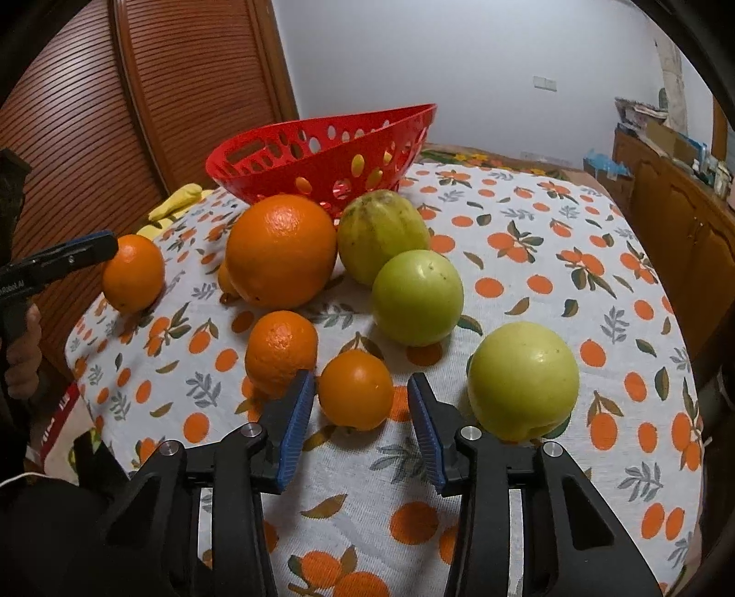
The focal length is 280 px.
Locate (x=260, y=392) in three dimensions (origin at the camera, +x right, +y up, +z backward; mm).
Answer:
(-59, -52, -156)

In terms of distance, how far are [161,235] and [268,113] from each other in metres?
1.050

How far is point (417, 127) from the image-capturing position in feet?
0.603

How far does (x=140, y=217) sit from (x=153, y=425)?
2.931 ft

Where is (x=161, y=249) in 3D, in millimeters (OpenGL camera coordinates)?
(-300, 83, -346)

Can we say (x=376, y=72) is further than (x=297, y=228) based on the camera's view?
Yes

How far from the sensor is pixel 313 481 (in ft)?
0.377

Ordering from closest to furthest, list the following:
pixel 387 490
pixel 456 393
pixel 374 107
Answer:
pixel 387 490
pixel 456 393
pixel 374 107

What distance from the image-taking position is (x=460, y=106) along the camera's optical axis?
1.569m

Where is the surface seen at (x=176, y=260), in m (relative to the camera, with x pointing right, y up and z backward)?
(-0.235, 0.057, -0.305)

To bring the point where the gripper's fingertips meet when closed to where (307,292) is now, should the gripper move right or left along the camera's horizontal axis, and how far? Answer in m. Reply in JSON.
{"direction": "left", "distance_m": 0.034}

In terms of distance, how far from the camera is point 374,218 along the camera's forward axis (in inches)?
6.23

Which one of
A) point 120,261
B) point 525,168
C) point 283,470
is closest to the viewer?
point 283,470

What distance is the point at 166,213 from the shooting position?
654mm

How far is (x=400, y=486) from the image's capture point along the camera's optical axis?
0.108 metres

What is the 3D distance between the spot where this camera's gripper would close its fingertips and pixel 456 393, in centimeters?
5.0

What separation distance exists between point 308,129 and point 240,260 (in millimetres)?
282

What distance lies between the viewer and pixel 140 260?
0.212 meters

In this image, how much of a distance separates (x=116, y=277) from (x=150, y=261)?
0.139ft

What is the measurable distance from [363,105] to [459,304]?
7.513 ft

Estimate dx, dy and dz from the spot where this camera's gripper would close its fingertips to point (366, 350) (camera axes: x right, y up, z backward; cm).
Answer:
(0.3, 1.0, -3.6)

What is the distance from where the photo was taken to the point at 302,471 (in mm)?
120

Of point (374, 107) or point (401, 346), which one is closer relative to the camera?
point (401, 346)

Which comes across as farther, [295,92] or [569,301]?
[295,92]

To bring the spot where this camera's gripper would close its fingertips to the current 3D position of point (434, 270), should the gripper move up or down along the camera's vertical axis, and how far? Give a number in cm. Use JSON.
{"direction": "up", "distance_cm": 5.3}

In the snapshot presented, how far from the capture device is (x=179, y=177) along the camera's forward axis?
2.542ft

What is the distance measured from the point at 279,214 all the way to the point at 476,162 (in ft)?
4.007
